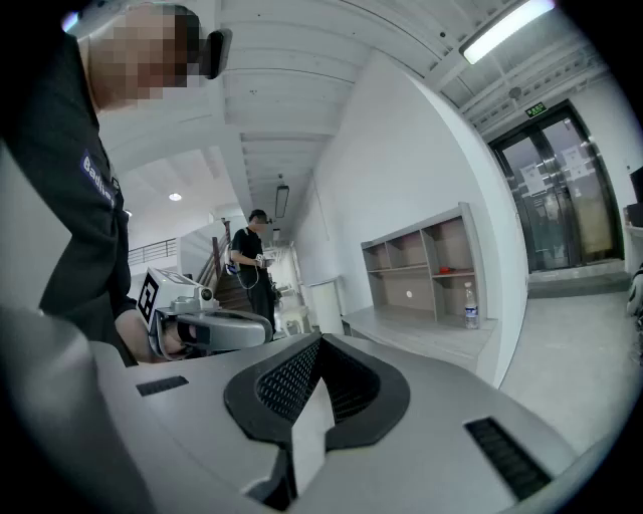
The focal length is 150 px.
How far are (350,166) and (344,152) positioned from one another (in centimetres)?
23.6

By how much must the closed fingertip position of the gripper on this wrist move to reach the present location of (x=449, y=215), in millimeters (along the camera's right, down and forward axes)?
(652, -261, 521)

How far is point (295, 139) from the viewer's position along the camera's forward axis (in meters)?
1.729

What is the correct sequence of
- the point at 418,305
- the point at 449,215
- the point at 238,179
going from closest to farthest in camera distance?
the point at 449,215 < the point at 418,305 < the point at 238,179

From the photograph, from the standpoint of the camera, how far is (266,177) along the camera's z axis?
92.50 inches

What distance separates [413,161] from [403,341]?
1079 millimetres

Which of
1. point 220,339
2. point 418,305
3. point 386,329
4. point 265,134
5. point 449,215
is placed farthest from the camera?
point 265,134

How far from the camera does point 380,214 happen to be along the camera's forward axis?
1222 mm

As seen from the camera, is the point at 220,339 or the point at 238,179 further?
the point at 238,179

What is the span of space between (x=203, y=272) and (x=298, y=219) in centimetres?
265.9

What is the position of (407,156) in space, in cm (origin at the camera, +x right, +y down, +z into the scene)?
(57.8, -68.2, 84.8)

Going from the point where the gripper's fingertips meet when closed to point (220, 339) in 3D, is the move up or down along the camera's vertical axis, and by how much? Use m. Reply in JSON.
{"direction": "down", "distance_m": 0.029}

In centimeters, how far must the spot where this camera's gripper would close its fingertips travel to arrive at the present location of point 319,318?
170.3

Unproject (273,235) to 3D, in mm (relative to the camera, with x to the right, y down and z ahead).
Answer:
(-1448, -618, 4386)

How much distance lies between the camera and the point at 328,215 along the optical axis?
2174mm

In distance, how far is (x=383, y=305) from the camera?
1.245 meters

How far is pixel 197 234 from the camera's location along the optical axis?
125.37 inches

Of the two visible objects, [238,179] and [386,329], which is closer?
[386,329]

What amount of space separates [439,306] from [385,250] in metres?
0.595

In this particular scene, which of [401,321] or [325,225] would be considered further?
[325,225]

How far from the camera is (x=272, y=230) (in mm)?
4269

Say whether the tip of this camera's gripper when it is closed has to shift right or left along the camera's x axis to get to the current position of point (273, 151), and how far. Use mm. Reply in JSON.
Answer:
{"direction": "left", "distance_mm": 678}

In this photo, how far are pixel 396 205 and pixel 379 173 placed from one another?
336 millimetres

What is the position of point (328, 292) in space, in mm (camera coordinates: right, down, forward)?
(65, 426, 1741)

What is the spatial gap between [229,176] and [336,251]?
6.204 feet

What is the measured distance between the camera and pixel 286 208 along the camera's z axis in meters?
3.544

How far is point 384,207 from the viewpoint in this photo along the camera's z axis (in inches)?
45.79
